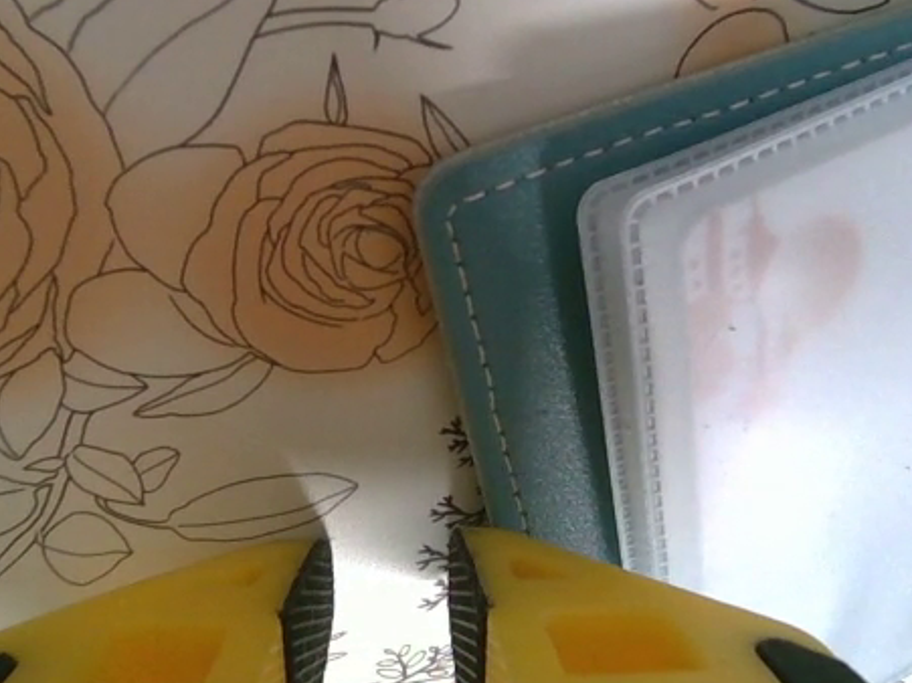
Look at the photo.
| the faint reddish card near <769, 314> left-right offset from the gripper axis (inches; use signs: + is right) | +1.5 |
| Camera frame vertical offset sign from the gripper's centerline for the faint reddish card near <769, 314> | up |
